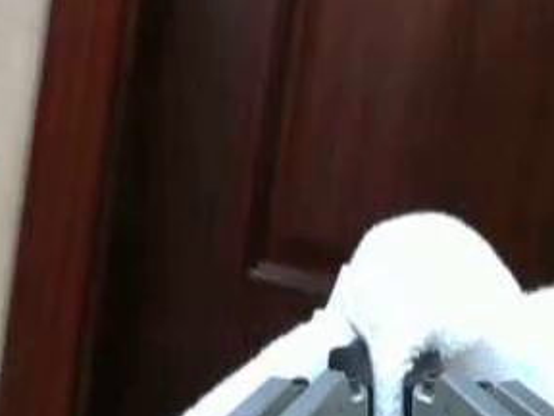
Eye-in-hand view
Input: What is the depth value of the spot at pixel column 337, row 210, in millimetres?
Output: roughly 672 mm
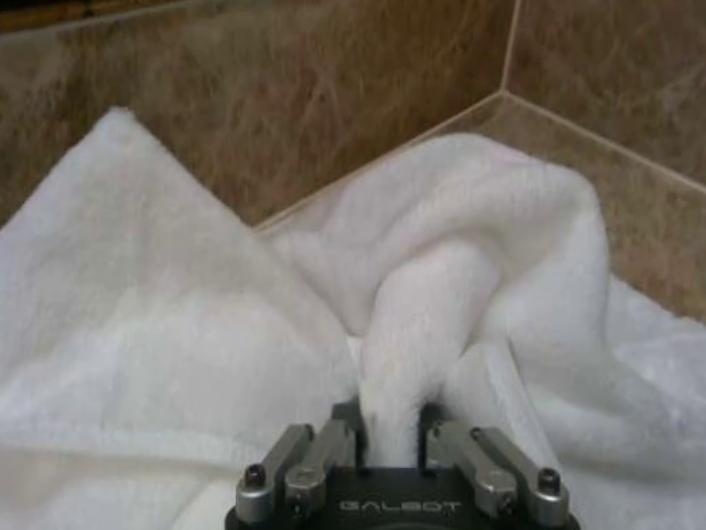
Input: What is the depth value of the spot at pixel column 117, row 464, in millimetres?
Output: roughly 174 mm
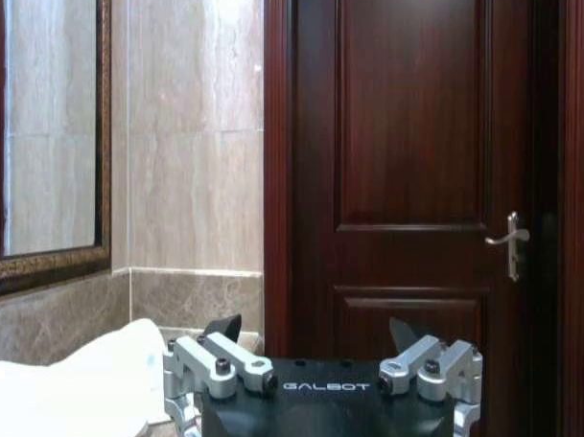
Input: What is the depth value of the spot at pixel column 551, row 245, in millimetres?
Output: roughly 791 mm
